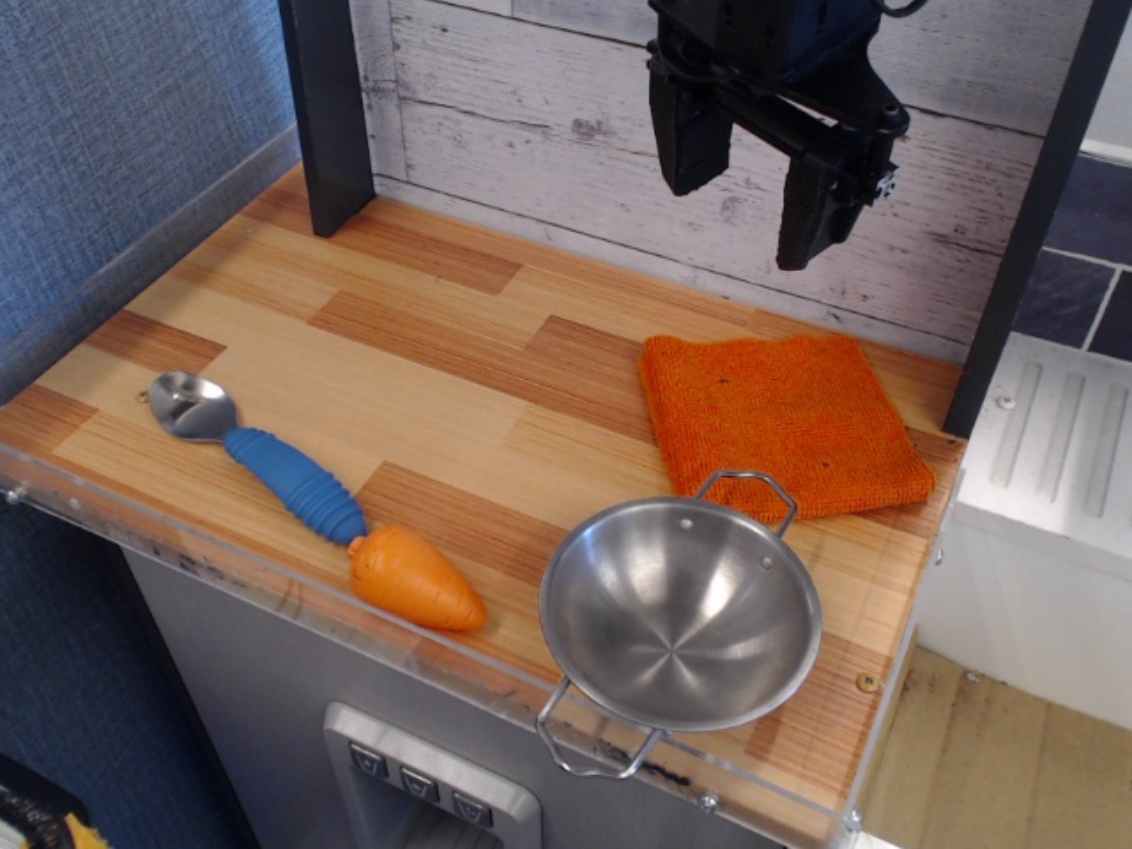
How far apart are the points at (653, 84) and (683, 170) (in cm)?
3.4
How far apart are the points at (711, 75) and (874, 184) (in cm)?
7.1
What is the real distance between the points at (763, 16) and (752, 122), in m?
0.043
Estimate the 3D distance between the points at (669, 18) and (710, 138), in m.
0.048
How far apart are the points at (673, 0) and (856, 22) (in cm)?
6.1
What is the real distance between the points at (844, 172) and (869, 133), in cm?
1.9
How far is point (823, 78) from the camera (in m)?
0.317
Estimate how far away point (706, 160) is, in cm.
38.6
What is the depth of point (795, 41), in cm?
31.0
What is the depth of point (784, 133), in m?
0.334
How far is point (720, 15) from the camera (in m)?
0.320
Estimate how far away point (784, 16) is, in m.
0.301
